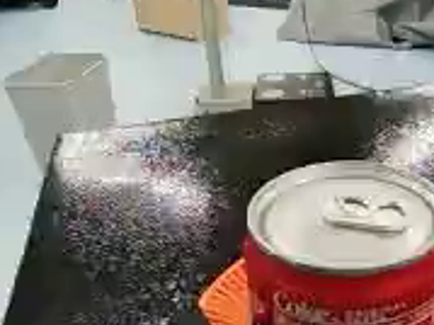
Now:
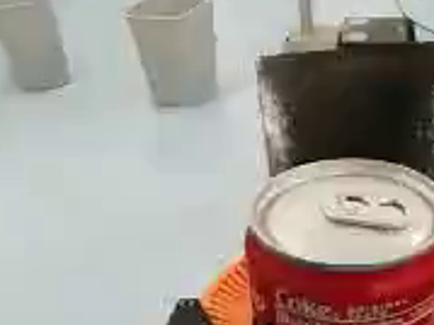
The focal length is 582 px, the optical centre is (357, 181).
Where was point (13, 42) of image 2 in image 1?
out of view
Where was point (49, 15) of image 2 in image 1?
out of view
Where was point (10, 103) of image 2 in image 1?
out of view
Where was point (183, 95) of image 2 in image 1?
hidden
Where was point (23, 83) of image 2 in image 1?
out of view
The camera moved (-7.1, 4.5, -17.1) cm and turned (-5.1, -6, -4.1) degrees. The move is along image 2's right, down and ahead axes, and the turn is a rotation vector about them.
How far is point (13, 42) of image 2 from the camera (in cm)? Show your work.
In image 1: out of view, so can't triangulate
Depth ~ 228.4 cm
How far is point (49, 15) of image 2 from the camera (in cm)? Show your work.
In image 1: out of view, so can't triangulate
Depth ~ 229.6 cm
